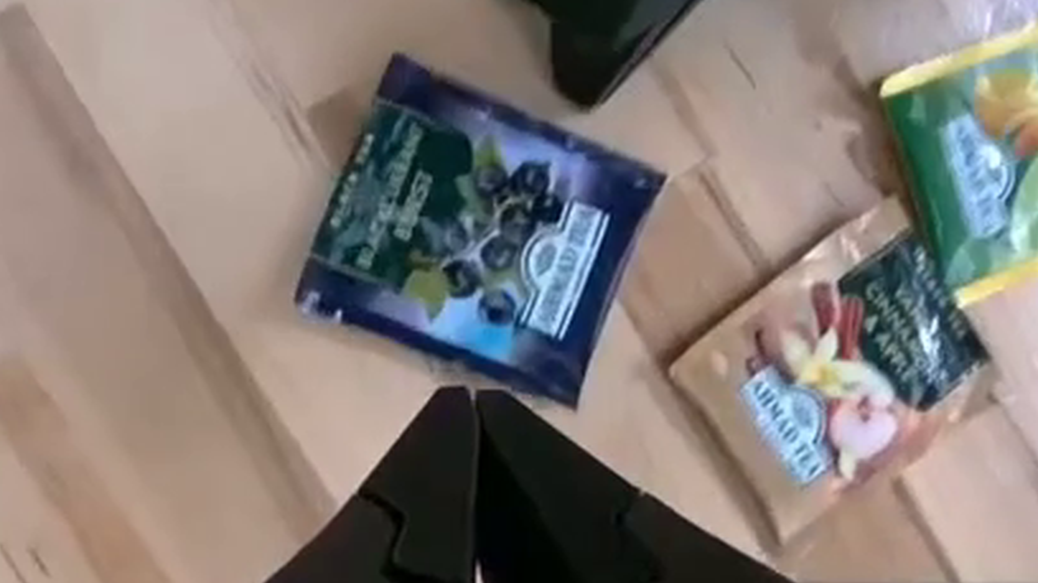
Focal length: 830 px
Say the depth of the tan sachet at (x=838, y=370).
=> around 0.214 metres
How wide does the hand have to open to take the tan sachet at (x=838, y=370)?
=> around 0.074 metres
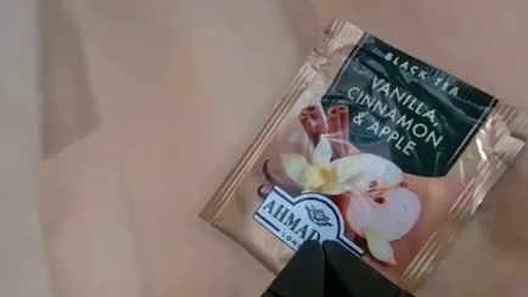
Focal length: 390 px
Say the depth of the shiny tea bag at (x=383, y=150).
=> around 0.101 metres
How wide does the hand have to open to take the dark label at (x=419, y=112)?
=> around 0.038 metres
